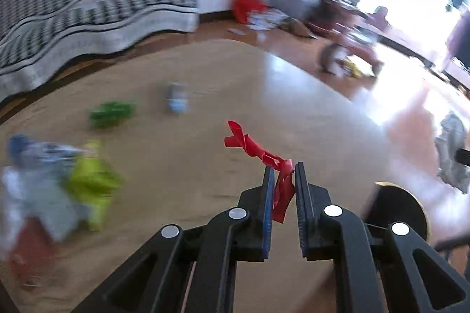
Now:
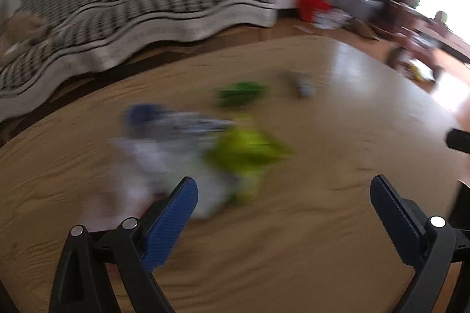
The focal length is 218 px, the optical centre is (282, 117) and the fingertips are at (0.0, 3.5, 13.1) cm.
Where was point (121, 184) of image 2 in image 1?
[5, 207]
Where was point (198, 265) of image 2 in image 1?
[67, 284]
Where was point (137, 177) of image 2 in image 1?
[11, 202]
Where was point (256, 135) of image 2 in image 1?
[97, 163]
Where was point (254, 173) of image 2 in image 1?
[95, 201]
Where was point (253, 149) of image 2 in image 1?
[89, 177]
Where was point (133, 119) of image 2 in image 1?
[12, 150]
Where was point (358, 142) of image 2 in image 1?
[224, 162]
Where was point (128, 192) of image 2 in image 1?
[10, 214]
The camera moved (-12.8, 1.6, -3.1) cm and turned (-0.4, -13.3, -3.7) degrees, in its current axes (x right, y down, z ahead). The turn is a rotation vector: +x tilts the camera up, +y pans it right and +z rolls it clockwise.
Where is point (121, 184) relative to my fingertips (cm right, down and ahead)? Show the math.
Match in image 1: (5, 207)
Lens distortion: too large to triangulate
Estimated depth ≈ 15.3 cm
Right of the camera ≈ -14.8 cm
Down from the camera ≈ 6.2 cm
Offset = (right, down, depth) - fingertips = (-14.8, 6.2, 15.3) - (0.0, 3.5, 13.1) = (-14.8, 2.7, 2.2) cm
Between the fingers? no
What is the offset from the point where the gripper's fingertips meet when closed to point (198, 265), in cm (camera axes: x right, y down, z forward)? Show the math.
Match in image 1: (67, 284)
Lens distortion: too large to triangulate
Estimated depth ≈ 16.4 cm
Right of the camera ≈ -8.1 cm
Down from the camera ≈ 14.4 cm
Offset = (right, down, depth) - fingertips = (-8.1, 14.4, 16.4) - (0.0, 3.5, 13.1) = (-8.1, 10.9, 3.3) cm
Between the fingers? no
